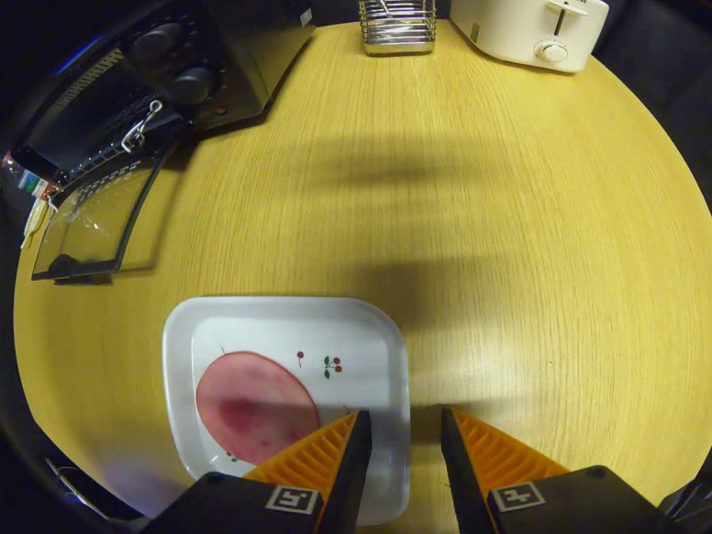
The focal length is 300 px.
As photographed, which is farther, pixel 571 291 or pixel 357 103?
pixel 357 103

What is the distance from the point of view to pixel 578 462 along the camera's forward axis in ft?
0.340

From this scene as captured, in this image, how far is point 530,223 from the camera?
0.507ft

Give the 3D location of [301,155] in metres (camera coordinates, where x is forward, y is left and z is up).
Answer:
(0.200, 0.043, 0.093)

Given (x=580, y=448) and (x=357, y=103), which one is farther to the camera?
(x=357, y=103)

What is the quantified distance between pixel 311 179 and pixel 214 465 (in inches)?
9.34

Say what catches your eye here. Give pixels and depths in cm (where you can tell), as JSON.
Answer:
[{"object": "pale wood-grain counter", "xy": [547, 252], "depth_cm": 14.7}, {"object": "cream slot toaster", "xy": [528, 14]}, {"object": "flat round pinkish-red slice", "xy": [253, 404], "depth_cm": 14.8}]

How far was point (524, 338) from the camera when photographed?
13.8 centimetres

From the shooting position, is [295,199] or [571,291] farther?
[295,199]

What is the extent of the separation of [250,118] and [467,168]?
195 mm

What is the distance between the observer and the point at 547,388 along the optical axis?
0.126 m

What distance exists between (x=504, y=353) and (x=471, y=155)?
0.482 feet

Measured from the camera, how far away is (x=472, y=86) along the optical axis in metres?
0.200

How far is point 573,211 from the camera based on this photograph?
0.495ft

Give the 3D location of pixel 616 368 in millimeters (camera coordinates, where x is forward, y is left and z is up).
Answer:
(117, -157, -71)

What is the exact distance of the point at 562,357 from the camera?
12.9 centimetres

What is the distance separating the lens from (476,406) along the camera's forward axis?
132 millimetres

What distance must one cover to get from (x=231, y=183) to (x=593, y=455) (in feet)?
1.119
